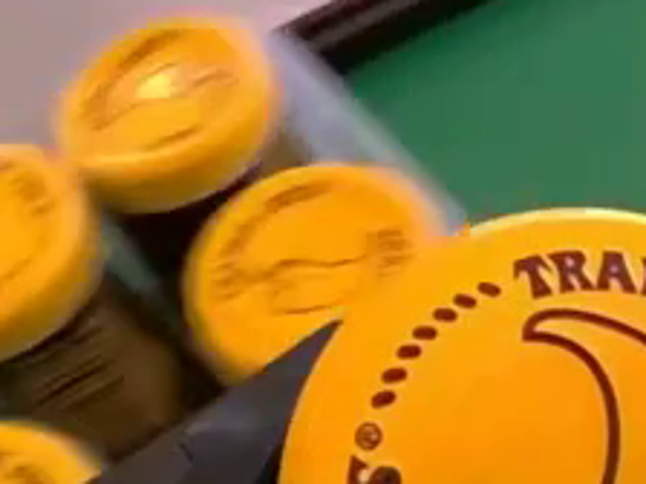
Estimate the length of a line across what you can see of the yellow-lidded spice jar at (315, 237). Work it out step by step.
Physical span ≈ 5.2 cm
Edge pixels: (188, 321), (405, 178)
Span in pixels = √((405 - 188)² + (321 - 178)²) = 260 px
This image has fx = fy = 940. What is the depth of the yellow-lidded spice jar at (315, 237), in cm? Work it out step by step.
Distance from the camera = focal length · physical span / span in pixels = 940 · 5.2 / 260 = 18.8 cm
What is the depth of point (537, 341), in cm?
7.1
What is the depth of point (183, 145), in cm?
20.2
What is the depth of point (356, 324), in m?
0.073
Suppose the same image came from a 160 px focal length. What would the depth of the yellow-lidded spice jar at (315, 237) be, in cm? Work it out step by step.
Distance from the camera = focal length · physical span / span in pixels = 160 · 5.2 / 260 = 3.2 cm
